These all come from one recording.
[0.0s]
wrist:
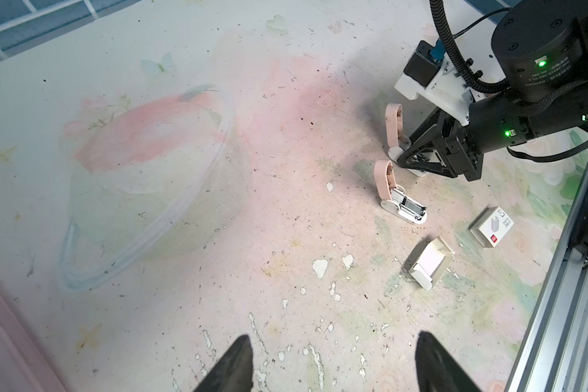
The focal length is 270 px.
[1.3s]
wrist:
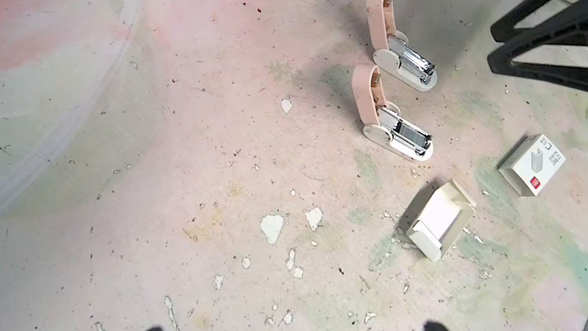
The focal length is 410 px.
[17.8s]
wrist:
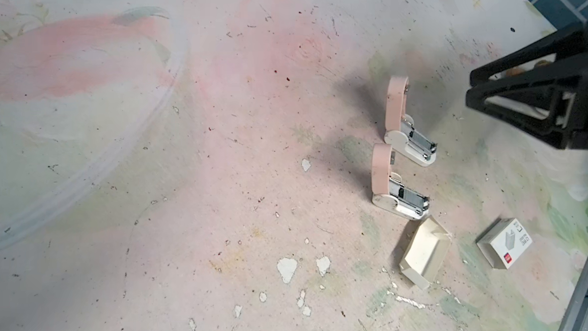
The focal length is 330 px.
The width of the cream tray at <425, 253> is 3.9 cm.
